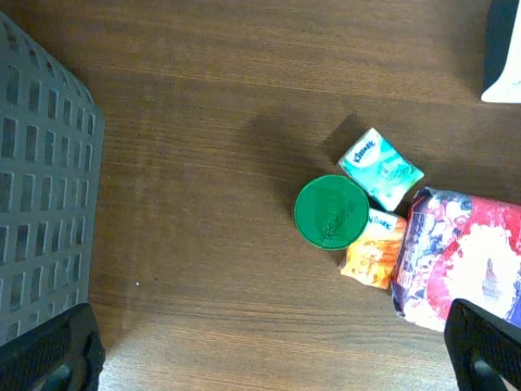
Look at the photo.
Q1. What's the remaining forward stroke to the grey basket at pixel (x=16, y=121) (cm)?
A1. approx. 16.9 cm

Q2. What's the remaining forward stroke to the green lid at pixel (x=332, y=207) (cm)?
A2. approx. 20.3 cm

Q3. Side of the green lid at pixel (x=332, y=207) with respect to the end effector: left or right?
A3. right

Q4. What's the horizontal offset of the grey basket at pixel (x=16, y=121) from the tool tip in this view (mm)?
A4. 179 mm left

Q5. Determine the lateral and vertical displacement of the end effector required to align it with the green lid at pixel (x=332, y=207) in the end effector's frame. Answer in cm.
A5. 5.1 cm right, then 7.3 cm down

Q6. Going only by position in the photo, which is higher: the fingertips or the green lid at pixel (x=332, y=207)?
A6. the green lid at pixel (x=332, y=207)

